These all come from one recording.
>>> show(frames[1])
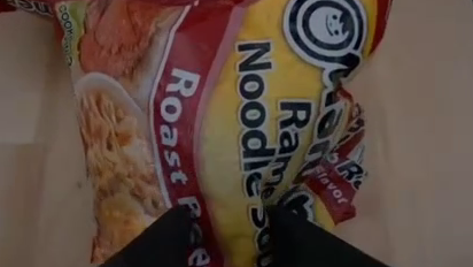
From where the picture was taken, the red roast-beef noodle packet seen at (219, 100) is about 9.2 centimeters away.
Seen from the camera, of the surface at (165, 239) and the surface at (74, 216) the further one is the surface at (74, 216).
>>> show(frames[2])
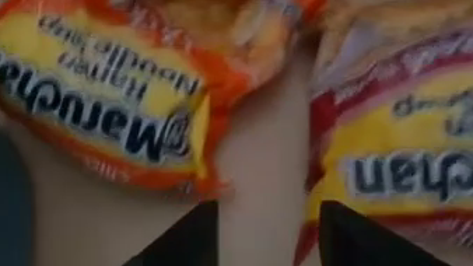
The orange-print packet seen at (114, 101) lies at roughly 15.5 centimeters from the camera.
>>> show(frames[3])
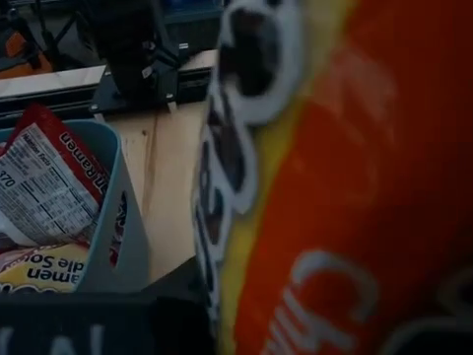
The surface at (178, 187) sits 36.6 centimeters from the camera.
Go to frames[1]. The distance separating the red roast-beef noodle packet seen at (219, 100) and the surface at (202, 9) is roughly 2.6 centimeters.
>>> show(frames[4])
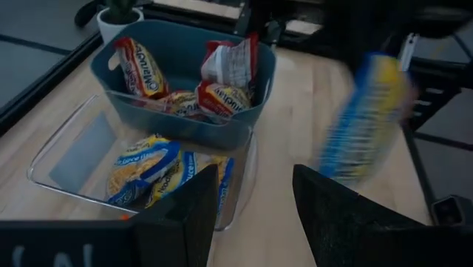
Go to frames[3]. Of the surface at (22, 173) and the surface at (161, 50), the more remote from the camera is the surface at (161, 50).
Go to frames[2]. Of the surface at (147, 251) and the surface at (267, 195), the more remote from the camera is the surface at (267, 195).
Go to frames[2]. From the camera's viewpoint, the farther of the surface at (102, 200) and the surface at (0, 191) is the surface at (102, 200).
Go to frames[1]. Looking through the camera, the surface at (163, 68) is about 9.6 centimeters away.
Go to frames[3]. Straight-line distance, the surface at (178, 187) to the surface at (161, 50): 25.2 centimeters.
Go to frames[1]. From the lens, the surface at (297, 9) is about 9.8 centimeters away.
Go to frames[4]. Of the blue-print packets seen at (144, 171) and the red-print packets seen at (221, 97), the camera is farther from the red-print packets.
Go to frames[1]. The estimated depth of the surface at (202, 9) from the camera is 10.0 centimeters.
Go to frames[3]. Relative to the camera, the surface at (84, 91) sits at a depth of 52.5 centimeters.
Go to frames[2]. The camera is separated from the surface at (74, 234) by 18.0 centimeters.
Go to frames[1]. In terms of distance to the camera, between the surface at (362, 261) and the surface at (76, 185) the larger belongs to the surface at (76, 185).
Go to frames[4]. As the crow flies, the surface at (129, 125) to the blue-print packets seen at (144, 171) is 17.5 centimeters.
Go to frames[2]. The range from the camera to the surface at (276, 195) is 17.9 centimeters.
